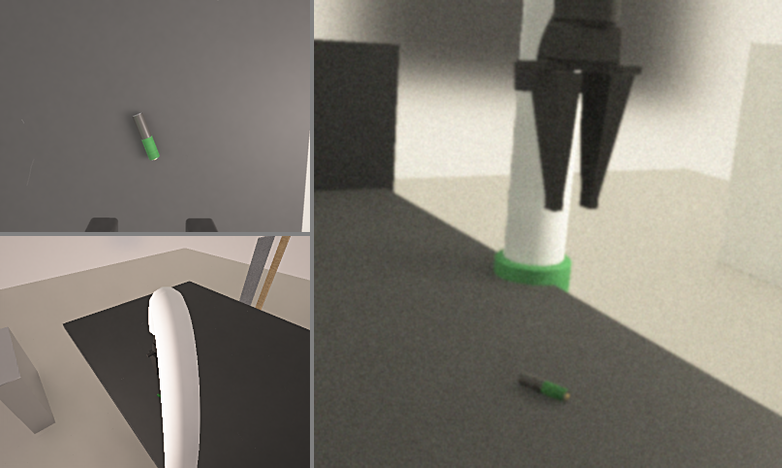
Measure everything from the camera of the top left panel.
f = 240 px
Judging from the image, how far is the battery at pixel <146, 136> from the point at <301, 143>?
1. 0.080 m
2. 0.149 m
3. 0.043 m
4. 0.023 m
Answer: 2. 0.149 m
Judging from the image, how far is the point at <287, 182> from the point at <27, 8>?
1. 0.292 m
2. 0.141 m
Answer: 1. 0.292 m
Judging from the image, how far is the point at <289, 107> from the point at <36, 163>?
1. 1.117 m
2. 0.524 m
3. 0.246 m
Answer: 3. 0.246 m
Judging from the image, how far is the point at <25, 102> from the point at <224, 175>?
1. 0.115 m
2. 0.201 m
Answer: 2. 0.201 m
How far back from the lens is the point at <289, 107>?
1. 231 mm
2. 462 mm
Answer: 1. 231 mm
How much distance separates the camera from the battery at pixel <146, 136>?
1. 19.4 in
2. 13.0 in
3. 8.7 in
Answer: 3. 8.7 in
